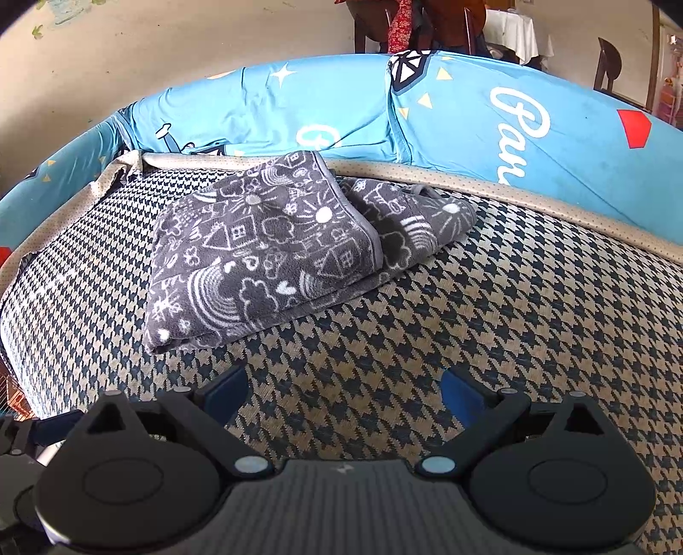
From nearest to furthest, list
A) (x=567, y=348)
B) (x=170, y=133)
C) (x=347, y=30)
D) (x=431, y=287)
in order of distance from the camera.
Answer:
(x=567, y=348), (x=431, y=287), (x=170, y=133), (x=347, y=30)

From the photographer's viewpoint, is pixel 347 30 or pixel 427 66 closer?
pixel 427 66

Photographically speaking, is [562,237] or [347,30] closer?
[562,237]

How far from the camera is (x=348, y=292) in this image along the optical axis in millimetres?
275

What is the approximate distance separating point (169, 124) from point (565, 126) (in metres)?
0.739

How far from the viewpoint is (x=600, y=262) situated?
0.888ft

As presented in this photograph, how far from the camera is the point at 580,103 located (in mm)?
262

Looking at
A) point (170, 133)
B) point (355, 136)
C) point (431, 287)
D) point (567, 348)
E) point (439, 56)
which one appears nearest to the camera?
point (567, 348)

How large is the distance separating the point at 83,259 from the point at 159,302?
1.130ft

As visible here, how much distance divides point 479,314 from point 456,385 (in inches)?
6.67

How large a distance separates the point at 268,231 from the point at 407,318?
144mm

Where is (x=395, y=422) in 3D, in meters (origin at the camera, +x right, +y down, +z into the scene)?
(0.037, 0.090, 0.213)

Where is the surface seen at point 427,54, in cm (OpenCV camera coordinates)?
(11.6, -33.5, 33.6)

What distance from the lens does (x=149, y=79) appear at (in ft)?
2.857

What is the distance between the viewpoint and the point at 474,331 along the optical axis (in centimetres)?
25.2

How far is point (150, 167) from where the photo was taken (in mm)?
590

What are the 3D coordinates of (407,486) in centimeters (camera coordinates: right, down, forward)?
(1.2, 3.5, 5.0)

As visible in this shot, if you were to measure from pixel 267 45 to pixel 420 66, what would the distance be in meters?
1.302

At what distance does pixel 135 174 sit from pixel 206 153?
0.219 meters

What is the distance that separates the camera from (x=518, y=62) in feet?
3.794

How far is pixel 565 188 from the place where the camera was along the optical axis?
0.327 meters

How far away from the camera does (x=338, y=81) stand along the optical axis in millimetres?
389

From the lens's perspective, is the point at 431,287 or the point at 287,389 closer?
the point at 287,389
